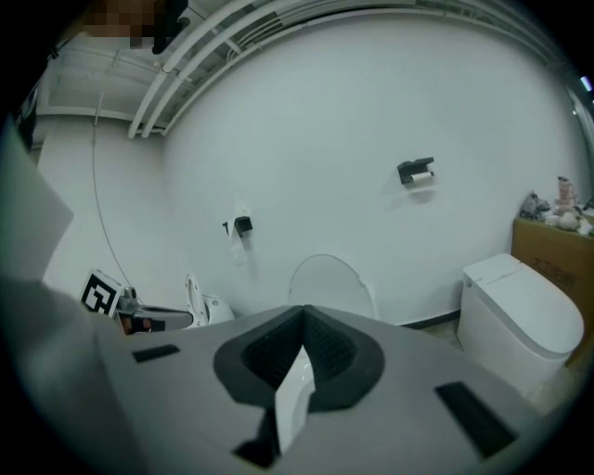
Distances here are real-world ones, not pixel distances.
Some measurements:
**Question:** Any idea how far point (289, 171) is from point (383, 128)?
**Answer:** 23.4 in

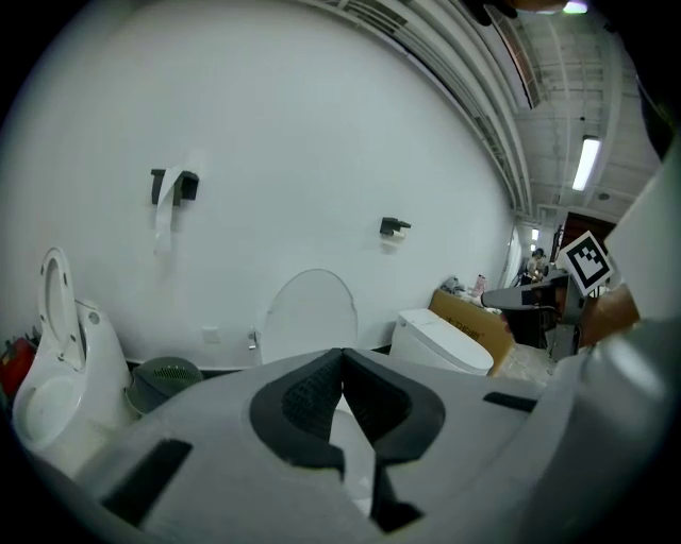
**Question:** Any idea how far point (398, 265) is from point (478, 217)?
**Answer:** 59.8 in

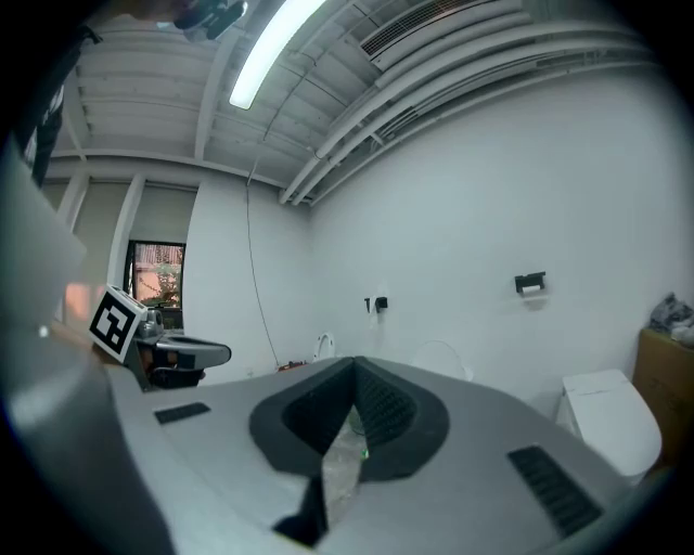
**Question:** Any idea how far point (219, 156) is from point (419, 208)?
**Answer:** 94.6 in

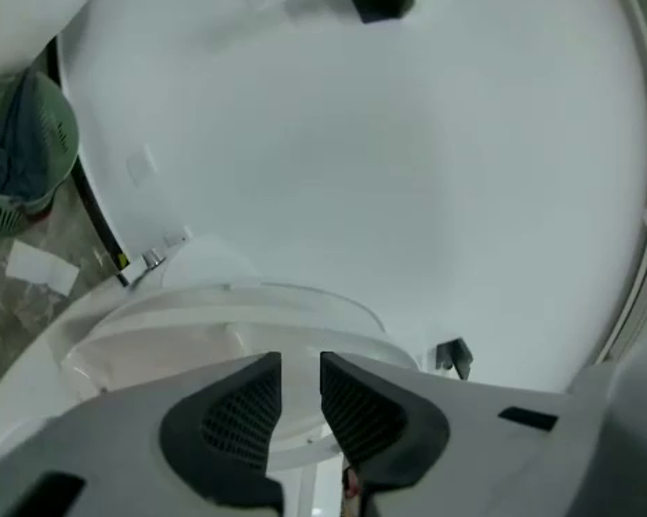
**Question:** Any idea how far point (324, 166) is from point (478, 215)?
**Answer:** 16.5 in

